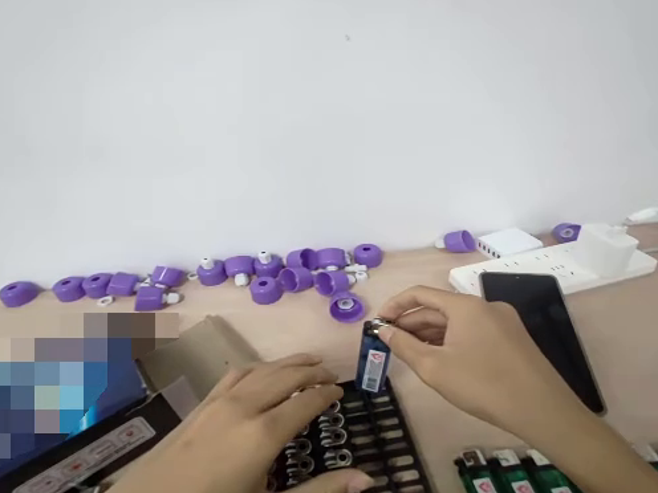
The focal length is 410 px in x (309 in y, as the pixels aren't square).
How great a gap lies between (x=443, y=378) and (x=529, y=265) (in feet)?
1.038

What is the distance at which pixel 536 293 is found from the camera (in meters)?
0.453

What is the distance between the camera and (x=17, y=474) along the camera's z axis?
31.7cm

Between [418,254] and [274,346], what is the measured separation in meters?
0.255

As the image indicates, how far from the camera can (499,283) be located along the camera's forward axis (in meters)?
0.466

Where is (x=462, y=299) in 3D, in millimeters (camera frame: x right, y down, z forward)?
(83, 41, 271)

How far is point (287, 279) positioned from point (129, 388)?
22.6 cm

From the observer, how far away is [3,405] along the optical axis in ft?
1.103

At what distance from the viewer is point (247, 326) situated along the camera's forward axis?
1.653 feet

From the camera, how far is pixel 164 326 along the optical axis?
496mm

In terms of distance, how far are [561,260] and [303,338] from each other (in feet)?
1.073

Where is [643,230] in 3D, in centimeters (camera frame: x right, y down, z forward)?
(44.3, -3.4, 59.4)

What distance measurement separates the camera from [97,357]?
17.15 inches

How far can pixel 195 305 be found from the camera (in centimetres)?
53.4

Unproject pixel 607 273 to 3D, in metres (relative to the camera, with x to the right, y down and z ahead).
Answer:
(0.309, 0.035, 0.480)

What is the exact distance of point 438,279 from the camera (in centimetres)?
55.9
